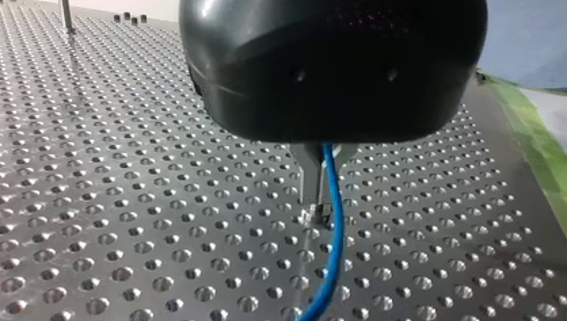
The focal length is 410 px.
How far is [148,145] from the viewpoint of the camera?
305mm

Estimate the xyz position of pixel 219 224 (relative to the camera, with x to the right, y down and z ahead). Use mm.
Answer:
(-37, 36, 234)

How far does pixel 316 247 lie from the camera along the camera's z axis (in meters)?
0.222

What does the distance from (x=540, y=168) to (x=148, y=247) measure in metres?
0.315

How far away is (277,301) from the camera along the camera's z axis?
186 millimetres

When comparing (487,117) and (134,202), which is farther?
(487,117)

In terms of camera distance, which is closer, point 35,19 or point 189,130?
point 189,130

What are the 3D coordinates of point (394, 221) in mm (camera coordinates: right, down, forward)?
(69, 38, 255)

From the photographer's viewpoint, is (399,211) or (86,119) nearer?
(399,211)

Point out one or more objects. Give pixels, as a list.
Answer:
- blue cable [333, 222]

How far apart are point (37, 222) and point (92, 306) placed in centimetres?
7.3

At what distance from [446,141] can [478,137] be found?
0.040 m

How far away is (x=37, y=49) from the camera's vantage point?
478mm

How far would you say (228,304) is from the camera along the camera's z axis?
0.181 m

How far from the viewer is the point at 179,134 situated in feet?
1.067

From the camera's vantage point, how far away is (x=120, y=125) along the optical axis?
0.328 m

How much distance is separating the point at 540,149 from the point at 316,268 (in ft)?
0.938

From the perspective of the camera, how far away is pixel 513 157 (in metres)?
0.355
